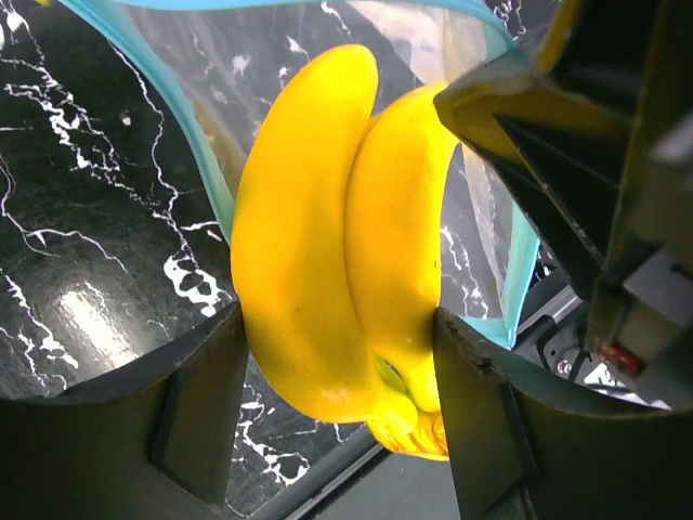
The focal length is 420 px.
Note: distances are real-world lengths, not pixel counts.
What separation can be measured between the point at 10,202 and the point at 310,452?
0.271m

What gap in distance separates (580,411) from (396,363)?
0.303ft

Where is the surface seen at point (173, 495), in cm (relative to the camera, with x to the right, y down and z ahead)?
(-3.4, 4.6, 8.2)

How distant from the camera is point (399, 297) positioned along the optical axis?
13.9 centimetres

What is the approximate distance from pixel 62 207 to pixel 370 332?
8.81 inches

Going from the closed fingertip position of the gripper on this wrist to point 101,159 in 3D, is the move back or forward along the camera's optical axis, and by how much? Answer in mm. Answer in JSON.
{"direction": "forward", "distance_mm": 112}

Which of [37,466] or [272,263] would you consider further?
[272,263]

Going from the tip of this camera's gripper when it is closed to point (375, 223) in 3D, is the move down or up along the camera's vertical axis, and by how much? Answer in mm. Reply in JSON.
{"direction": "up", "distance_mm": 32}

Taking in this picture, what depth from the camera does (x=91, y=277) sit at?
268 millimetres

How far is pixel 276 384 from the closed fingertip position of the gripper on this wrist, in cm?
3.1

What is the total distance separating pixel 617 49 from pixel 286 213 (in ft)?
0.311

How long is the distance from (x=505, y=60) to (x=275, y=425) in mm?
305

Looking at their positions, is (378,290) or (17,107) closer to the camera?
(378,290)

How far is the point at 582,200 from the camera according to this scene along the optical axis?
8.7 cm

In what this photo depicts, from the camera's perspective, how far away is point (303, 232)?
130 mm

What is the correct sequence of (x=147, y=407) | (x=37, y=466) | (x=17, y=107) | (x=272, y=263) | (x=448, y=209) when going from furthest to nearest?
(x=448, y=209) > (x=17, y=107) > (x=272, y=263) > (x=147, y=407) > (x=37, y=466)

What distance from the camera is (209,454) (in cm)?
10.1

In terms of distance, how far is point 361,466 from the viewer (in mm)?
365

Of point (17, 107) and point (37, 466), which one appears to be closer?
point (37, 466)

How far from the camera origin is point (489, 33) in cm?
10.0

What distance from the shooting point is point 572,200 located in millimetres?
89

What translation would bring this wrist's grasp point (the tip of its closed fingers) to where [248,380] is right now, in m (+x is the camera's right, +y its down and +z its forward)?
(-0.073, 0.068, 0.166)

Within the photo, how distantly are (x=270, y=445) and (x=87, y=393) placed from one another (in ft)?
0.937

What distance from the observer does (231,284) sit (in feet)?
0.986

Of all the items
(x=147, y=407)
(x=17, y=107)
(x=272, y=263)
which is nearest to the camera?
(x=147, y=407)

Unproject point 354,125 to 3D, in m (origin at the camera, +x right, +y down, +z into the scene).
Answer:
(0.002, -0.045, 0.138)

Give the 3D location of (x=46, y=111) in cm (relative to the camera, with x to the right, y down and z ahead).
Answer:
(-17.9, -9.1, 24.8)
